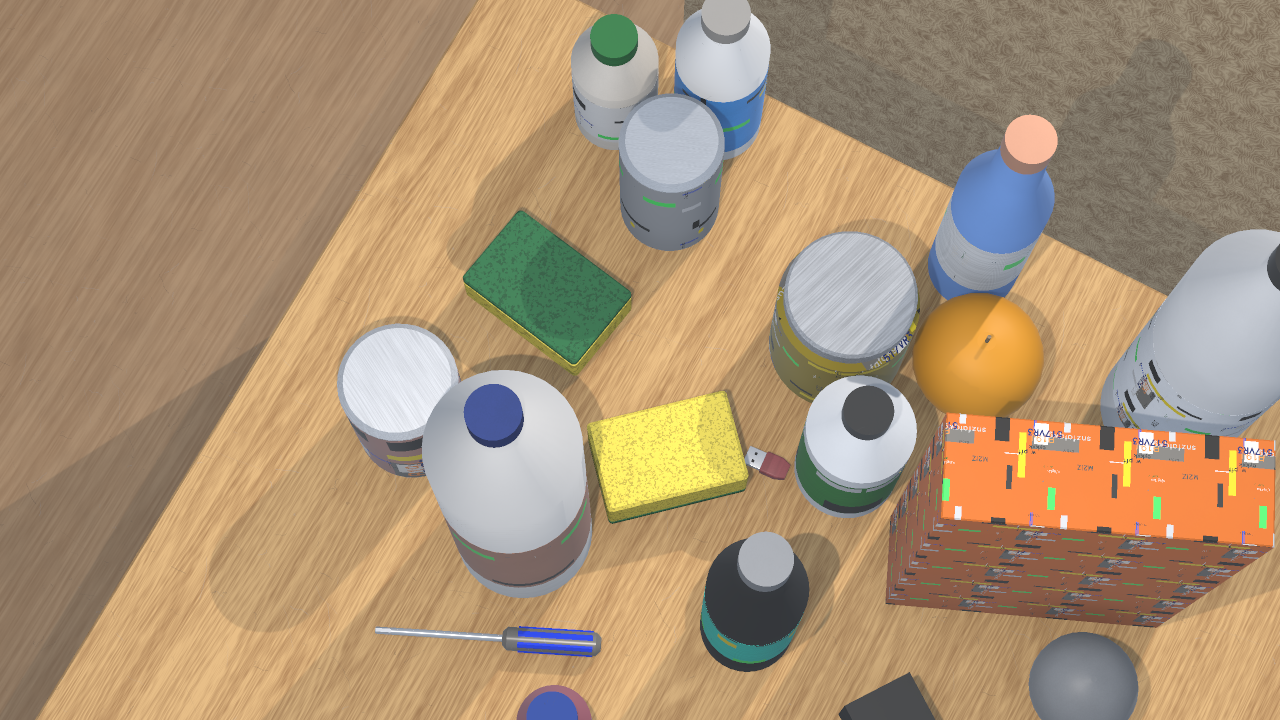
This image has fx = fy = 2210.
**Question:** From the camera, how far is the USB stick near <767, 463> (cm)?
**Answer:** ~143 cm

**Question:** From where this photo was taken, how far away is the sponge near <547, 292> (cm)?
**Answer:** ~144 cm

**Question:** For this image, determine the depth of the spot at pixel <661, 33>. (in cm)
**Answer:** ~248 cm

**Question:** What's the camera depth reading for the bottle near <611, 77> (cm)?
**Answer:** ~140 cm

**Question:** Estimate depth: the spot at pixel <688, 121>. (in cm)
**Answer:** ~137 cm

